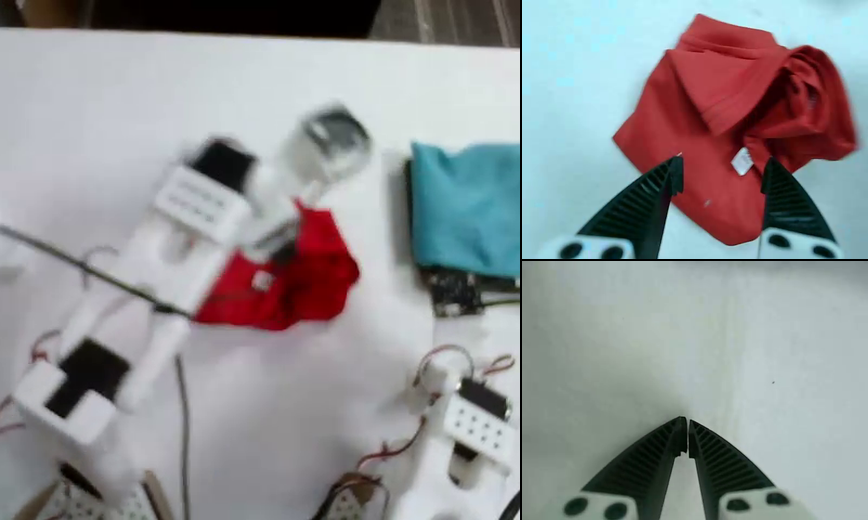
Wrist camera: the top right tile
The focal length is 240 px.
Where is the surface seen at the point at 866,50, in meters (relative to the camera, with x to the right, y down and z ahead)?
(0.135, -0.062, 0.192)

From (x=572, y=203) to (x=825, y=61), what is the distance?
26.5 cm

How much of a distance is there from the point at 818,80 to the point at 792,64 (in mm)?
23

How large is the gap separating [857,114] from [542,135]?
0.288m

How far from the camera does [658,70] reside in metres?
0.214

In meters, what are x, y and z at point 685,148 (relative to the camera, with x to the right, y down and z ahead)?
(-0.008, 0.017, 0.220)

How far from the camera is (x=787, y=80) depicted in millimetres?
190

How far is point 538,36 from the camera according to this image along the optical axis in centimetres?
22.7

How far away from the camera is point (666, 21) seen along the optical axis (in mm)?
209

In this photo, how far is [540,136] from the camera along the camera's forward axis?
0.799 feet

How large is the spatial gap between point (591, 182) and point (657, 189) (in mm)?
167

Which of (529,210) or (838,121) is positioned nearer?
(838,121)

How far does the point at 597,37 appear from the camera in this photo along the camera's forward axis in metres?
0.219

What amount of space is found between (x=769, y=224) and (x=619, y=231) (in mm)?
51

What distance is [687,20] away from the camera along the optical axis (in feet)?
0.679

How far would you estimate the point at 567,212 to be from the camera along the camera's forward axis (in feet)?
0.826

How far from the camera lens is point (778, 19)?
0.198m

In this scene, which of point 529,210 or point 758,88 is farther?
point 529,210

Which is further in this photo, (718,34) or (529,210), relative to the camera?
(529,210)

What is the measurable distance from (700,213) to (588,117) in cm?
13.8

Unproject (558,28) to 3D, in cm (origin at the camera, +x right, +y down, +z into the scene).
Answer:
(-12.5, -9.2, 22.3)
